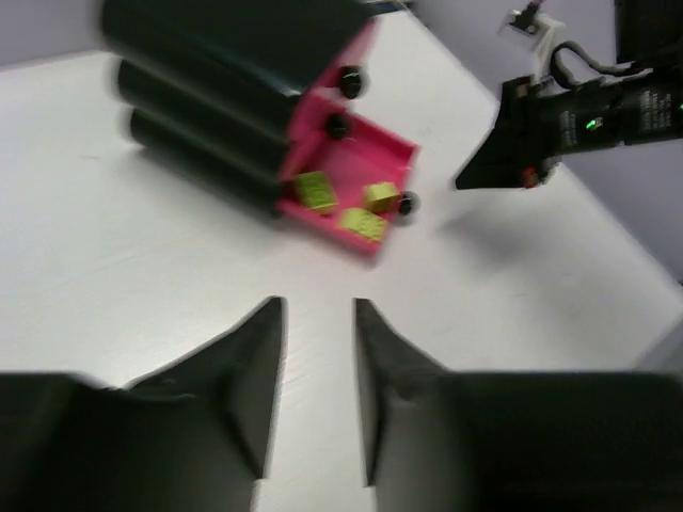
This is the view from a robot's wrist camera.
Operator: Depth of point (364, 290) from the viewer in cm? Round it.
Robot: About 47 cm.
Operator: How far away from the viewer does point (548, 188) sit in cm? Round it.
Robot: About 61 cm.
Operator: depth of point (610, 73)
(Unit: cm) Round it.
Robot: About 35 cm.
